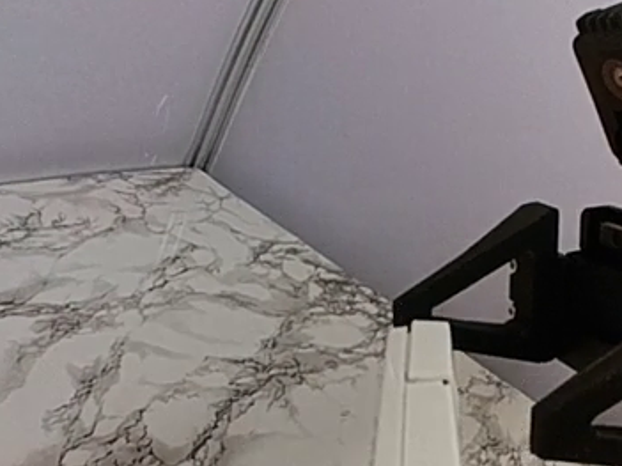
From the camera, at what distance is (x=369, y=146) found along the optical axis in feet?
2.583

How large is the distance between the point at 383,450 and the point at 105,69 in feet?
2.290

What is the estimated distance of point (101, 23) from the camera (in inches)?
25.80

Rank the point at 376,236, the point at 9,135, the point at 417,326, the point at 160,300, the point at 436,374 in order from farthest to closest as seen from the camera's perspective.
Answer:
the point at 376,236 → the point at 9,135 → the point at 160,300 → the point at 417,326 → the point at 436,374

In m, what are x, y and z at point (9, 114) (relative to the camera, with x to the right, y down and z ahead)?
(-0.340, -0.139, 0.616)

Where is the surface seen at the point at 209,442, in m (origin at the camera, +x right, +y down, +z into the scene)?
(-0.076, 0.148, 0.412)

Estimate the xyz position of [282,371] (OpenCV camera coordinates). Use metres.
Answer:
(-0.027, 0.122, 0.525)

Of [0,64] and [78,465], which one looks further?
[0,64]

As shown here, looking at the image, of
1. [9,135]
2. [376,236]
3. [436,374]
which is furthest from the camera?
[376,236]

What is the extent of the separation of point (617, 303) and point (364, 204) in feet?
1.974

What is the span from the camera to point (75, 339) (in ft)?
1.482

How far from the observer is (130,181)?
75.8 cm

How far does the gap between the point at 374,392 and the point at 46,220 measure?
37.8cm

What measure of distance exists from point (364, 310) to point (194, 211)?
248 mm

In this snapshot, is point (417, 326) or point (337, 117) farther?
point (337, 117)

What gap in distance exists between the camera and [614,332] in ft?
0.667

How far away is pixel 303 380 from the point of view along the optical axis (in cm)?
52.8

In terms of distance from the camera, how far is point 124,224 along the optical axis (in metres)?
0.651

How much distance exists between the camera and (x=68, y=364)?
1.391ft

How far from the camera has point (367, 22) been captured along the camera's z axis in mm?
774

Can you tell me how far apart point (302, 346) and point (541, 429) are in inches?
17.87

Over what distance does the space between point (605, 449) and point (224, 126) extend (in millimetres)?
830

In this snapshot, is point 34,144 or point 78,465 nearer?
point 78,465
